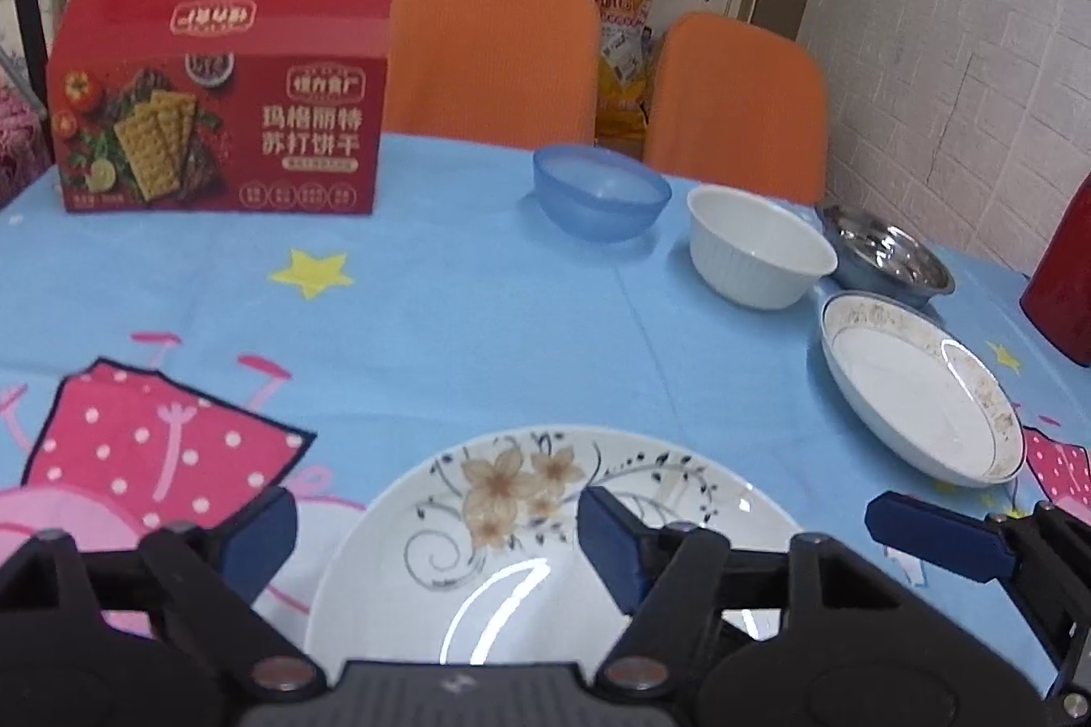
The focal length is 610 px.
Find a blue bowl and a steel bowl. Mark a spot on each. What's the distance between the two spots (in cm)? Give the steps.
Blue bowl: pixel (616, 213), depth ≈ 36.7 cm
Steel bowl: pixel (873, 267), depth ≈ 37.4 cm
Offset in the image plane ≈ 21.1 cm
Depth offset = 37.4 - 36.7 = 0.7 cm
Distance = sqrt(offset in the image plane^2 + depth offset^2) = sqrt(21.1^2 + 0.7^2) = 21.1 cm
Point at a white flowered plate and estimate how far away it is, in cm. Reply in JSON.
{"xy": [464, 563], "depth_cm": 19.6}
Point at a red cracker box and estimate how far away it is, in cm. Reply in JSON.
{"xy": [222, 95], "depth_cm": 32.0}
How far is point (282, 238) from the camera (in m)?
0.354
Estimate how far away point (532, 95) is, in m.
0.846
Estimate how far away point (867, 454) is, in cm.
27.5
